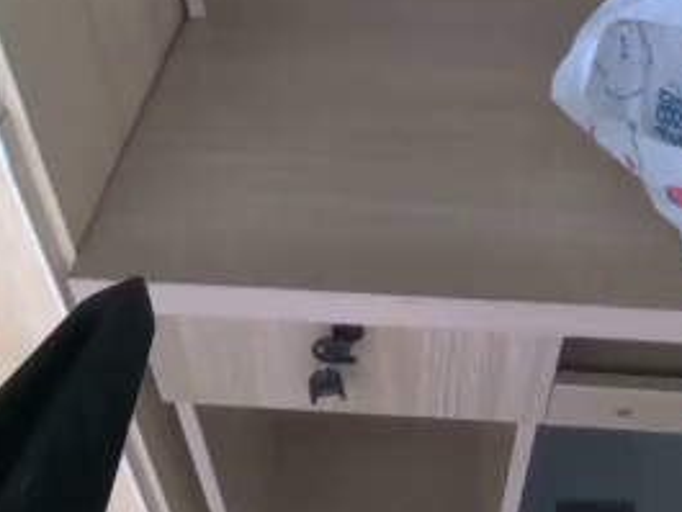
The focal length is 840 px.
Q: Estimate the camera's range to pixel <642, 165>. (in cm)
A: 50.1 cm
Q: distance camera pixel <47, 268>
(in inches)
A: 20.7 in
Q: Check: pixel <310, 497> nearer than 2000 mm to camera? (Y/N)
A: Y
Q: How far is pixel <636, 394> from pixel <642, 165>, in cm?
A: 17.7 cm
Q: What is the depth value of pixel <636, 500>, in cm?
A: 111.2 cm
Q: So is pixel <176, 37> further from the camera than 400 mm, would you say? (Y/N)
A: Y
